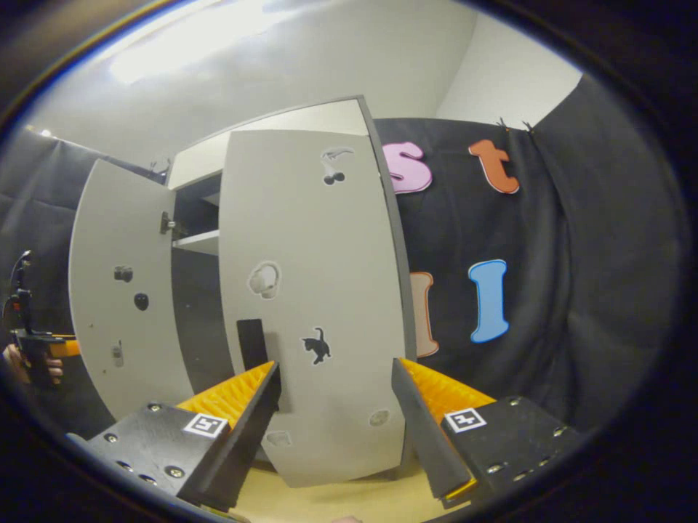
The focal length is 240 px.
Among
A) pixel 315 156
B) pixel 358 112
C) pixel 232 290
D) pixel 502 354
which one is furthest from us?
pixel 502 354

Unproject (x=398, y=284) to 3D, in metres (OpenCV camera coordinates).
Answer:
(0.079, 0.041, 0.358)

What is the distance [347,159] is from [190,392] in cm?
69.1

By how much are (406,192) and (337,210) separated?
50.7cm

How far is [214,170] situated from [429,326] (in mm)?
843

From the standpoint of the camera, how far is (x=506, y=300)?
72.3 centimetres

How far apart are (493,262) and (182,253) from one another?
0.990 meters

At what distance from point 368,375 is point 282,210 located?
0.318 meters

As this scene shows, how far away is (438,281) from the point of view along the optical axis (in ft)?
2.468

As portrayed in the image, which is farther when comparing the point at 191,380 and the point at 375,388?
the point at 191,380

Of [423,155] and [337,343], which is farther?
[423,155]

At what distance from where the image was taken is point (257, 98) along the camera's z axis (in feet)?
4.663

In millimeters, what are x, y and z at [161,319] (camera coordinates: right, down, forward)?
(-413, 146, 375)

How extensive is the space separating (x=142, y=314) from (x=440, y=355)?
907 mm

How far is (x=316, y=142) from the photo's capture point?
1.155ft

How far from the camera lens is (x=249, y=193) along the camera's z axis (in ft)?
0.998

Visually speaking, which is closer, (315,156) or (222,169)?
(315,156)

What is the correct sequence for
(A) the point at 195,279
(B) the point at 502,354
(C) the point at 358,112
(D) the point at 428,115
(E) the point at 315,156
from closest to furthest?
1. (E) the point at 315,156
2. (C) the point at 358,112
3. (A) the point at 195,279
4. (B) the point at 502,354
5. (D) the point at 428,115

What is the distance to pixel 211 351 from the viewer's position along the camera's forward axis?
53.6 centimetres

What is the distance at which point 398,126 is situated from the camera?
0.801m

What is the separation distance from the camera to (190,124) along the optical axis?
1372 millimetres

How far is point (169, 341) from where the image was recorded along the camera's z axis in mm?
381

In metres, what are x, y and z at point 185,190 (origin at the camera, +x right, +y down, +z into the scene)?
(-0.429, -0.219, 0.481)
